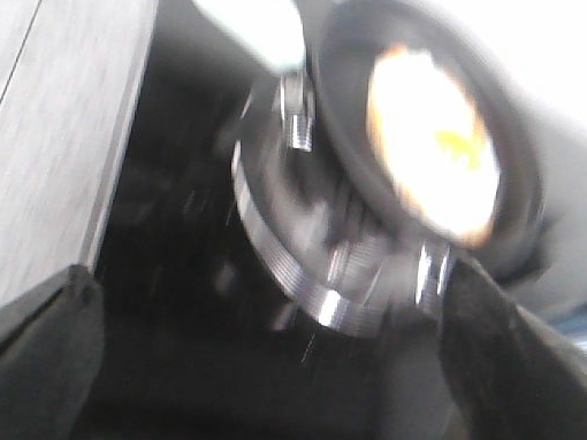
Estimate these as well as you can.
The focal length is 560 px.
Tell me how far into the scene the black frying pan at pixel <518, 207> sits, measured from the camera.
0.335 metres
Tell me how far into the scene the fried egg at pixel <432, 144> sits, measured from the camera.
0.322 metres
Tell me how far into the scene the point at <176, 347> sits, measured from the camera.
0.274 metres
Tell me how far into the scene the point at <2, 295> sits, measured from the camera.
0.242 metres
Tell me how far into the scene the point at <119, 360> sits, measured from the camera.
0.257 metres
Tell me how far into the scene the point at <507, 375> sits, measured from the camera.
0.088 metres
